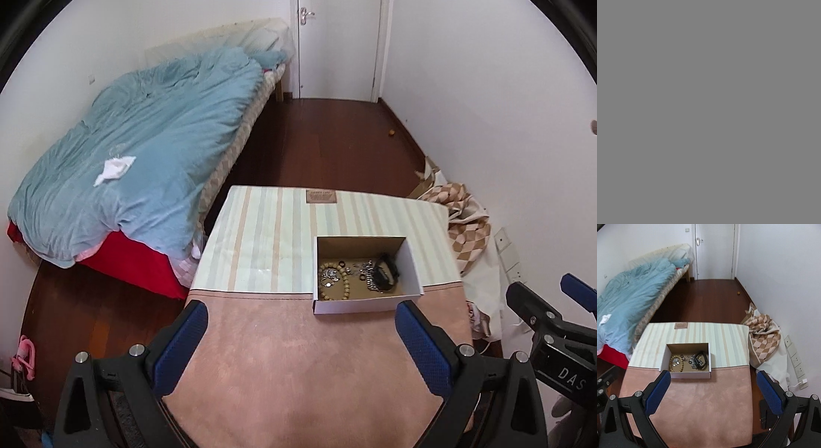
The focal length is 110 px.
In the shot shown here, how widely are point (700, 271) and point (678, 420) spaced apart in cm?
253.6

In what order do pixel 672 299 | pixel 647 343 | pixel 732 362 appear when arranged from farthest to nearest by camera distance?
pixel 672 299, pixel 647 343, pixel 732 362

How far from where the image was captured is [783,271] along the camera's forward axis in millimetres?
608

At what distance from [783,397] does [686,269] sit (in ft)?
6.67

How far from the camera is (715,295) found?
169.0 centimetres

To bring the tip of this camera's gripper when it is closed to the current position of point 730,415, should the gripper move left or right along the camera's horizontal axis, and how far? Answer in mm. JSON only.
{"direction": "right", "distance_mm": 65}

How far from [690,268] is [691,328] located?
2.11 meters

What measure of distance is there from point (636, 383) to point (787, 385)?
971 millimetres

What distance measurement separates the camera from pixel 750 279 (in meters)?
1.40

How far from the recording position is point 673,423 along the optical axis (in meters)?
0.26

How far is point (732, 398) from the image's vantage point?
32.4 cm

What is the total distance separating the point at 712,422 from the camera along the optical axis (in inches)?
10.52

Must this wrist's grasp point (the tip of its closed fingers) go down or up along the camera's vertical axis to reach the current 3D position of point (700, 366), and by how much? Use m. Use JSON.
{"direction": "down", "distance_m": 0.073}

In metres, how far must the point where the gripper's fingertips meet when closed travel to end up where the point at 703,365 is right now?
0.28

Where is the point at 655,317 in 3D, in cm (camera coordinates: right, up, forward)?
(-75.6, 26.7, 134.8)

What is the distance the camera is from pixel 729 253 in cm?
173.0

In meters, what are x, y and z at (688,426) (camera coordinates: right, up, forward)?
(-0.073, -0.305, 0.256)

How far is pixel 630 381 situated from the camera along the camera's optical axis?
353 mm

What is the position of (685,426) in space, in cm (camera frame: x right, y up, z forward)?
(-8.4, -30.6, 25.5)

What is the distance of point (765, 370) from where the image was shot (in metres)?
0.66

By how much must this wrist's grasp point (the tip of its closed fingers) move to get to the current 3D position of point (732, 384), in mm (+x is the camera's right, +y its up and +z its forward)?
(80, -137, 232)

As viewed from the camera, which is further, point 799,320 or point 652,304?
point 652,304

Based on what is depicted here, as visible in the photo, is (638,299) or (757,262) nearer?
(638,299)

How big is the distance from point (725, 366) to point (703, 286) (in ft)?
6.24

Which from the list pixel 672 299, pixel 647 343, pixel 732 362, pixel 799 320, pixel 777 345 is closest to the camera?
pixel 732 362

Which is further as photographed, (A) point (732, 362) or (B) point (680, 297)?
(B) point (680, 297)

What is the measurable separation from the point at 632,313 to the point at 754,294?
144.5 cm
